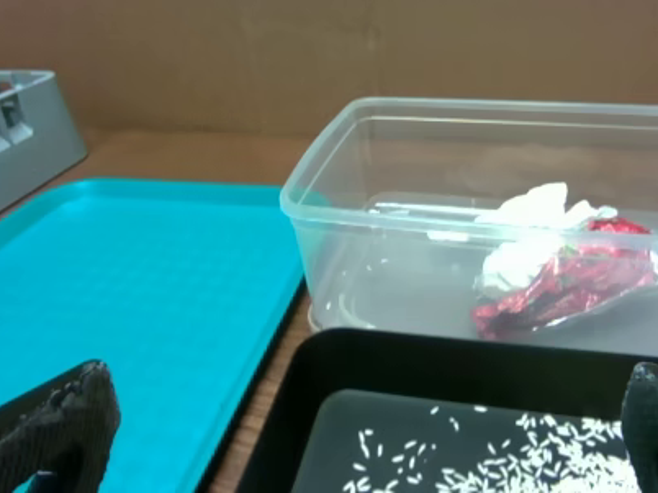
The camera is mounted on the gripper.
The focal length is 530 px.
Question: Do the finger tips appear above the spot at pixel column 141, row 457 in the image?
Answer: Yes.

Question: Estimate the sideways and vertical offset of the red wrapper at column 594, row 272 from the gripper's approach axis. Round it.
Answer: Right: 5 inches, down: 3 inches.

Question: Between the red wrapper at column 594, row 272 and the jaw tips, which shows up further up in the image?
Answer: The red wrapper at column 594, row 272.

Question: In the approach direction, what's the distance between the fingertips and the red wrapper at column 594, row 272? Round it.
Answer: Roughly 6 inches.

